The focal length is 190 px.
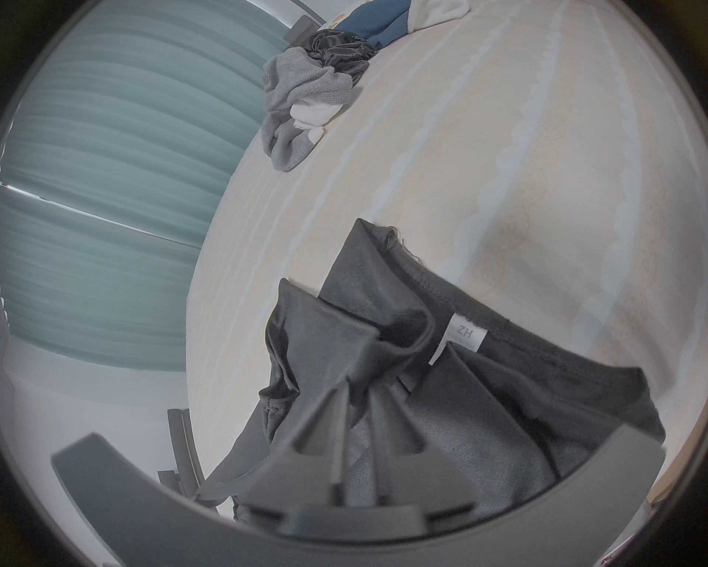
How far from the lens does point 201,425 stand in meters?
0.461

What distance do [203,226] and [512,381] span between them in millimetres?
1680

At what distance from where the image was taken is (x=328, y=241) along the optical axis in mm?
174

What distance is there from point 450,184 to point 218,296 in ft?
1.702

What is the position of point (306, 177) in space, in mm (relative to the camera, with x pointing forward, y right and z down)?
(232, -62, -141)

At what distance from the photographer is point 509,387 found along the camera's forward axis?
0.212ft

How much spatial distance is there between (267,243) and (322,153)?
0.485ft

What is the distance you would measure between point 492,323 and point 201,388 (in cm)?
76.2

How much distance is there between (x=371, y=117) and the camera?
0.177 meters

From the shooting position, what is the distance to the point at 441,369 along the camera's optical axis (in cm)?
8.8

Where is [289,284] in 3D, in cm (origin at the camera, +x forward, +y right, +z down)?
(18.8, -6.5, 0.1)

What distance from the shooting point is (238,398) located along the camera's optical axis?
24.7cm

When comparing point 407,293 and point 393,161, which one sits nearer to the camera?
point 407,293

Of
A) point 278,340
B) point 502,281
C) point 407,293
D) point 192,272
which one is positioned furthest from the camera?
point 192,272

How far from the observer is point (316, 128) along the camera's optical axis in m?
0.240

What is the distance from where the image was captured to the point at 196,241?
3.905ft

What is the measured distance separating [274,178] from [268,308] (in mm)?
256

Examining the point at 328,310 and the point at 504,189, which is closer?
the point at 504,189

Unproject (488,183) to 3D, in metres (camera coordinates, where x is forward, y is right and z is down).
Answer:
(0.093, 0.082, -0.061)

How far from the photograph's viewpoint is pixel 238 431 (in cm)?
23.5

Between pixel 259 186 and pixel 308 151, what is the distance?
20.0 cm

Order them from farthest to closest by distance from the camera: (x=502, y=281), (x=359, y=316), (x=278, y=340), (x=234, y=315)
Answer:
(x=234, y=315)
(x=278, y=340)
(x=359, y=316)
(x=502, y=281)
